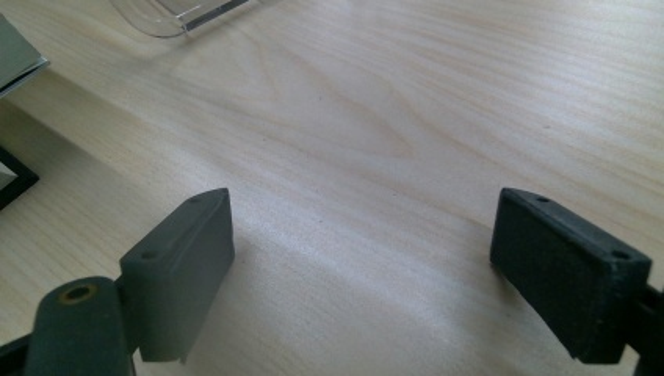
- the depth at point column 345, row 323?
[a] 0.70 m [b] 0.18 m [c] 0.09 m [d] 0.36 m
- [c]
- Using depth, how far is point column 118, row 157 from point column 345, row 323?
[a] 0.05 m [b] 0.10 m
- [b]
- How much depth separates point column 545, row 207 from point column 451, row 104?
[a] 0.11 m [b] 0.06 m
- [b]
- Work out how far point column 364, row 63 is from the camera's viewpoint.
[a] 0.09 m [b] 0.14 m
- [b]
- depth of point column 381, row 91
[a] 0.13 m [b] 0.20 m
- [a]
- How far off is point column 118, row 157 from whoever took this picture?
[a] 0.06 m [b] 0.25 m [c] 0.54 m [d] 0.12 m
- [d]
